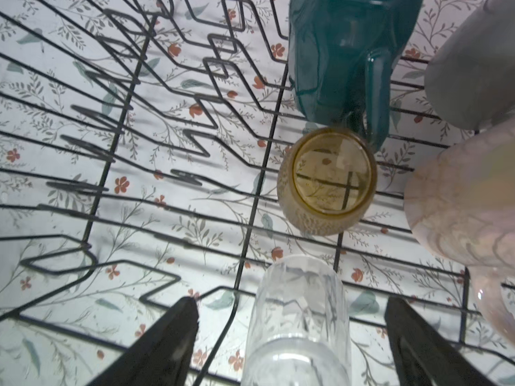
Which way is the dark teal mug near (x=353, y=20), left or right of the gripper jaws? right
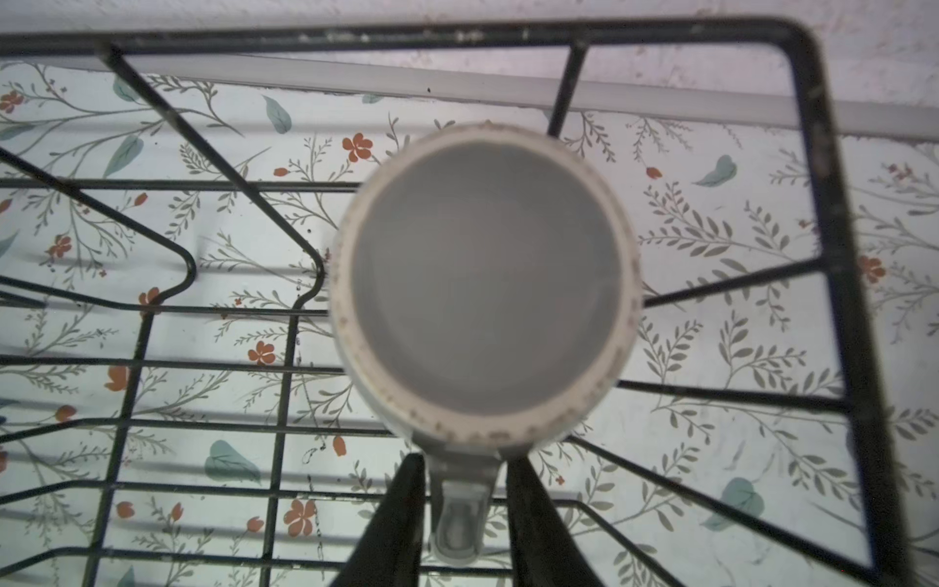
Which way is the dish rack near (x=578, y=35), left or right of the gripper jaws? right
